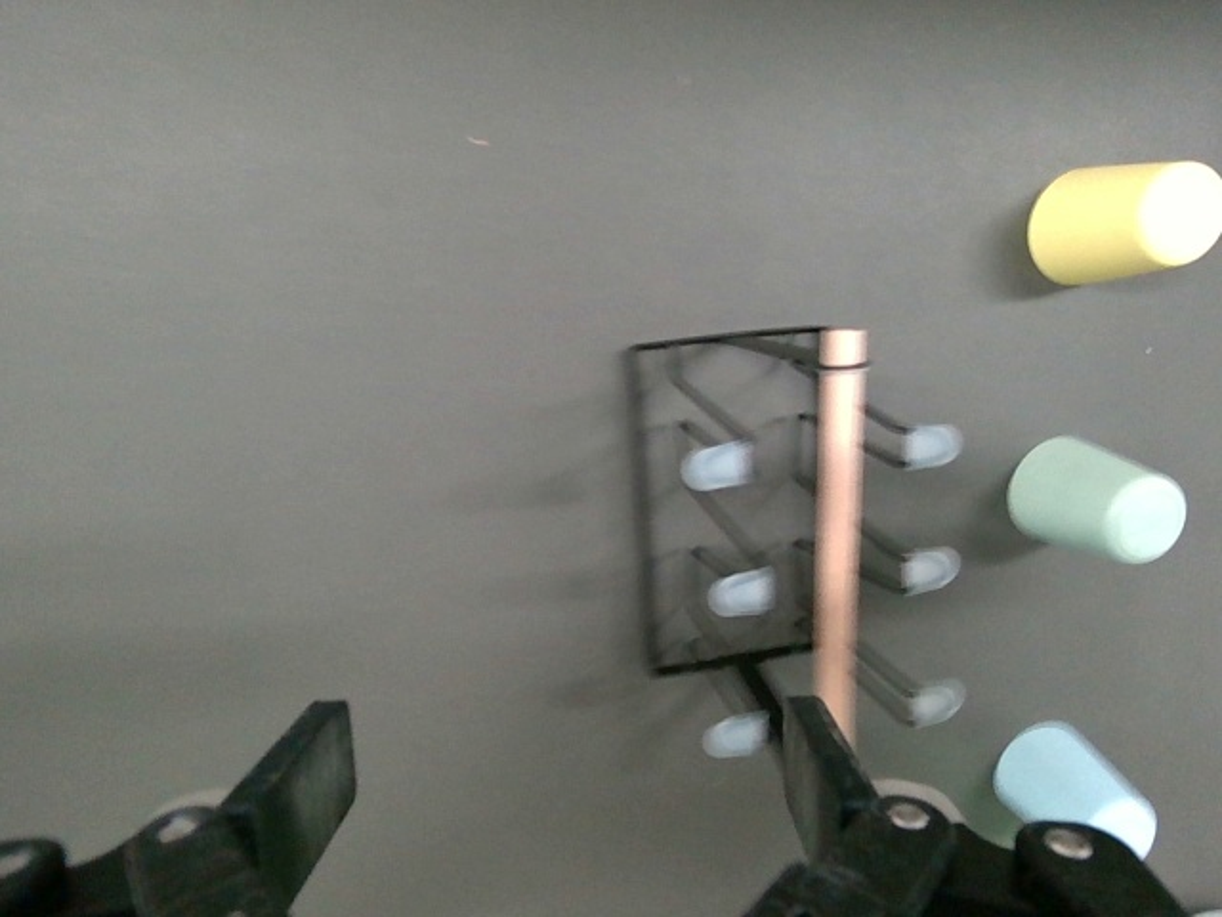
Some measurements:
- physical length of the pale green cup seen at [1079, 495]: 10.7 cm
- measured depth of the yellow cup seen at [1104, 220]: 44.0 cm
- the pale green cup seen at [1079, 495] camera depth: 47.3 cm
